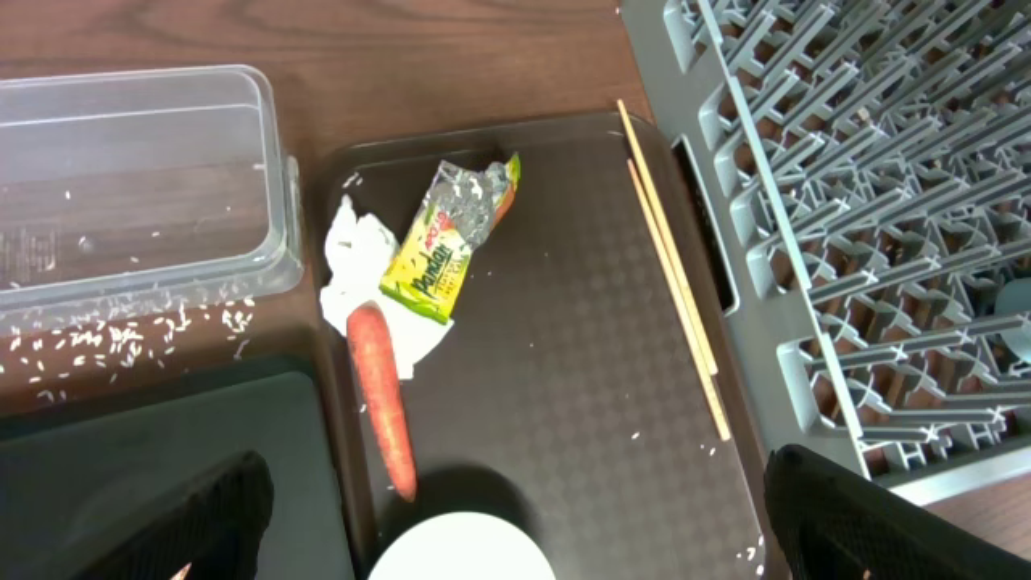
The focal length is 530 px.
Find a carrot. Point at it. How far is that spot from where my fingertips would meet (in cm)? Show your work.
Where the fingertips would meet: pixel (514, 475), depth ~ 9.5 cm
Carrot: pixel (371, 343), depth ~ 35.5 cm
Ahead = object depth - fingertip depth = 35.5 - 9.5 = 26.0 cm
Right of the fingertips ~ -10.0 cm
Down from the fingertips ~ 0.2 cm
Straight-line distance = sqrt(ahead**2 + right**2 + down**2) = sqrt(26.0**2 + (-10.0)**2 + 0.2**2) = 27.9 cm
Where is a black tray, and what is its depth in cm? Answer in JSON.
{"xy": [556, 372], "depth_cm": 39.6}
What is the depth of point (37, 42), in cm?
40.9
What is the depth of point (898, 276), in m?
0.417
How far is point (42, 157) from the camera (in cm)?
35.7
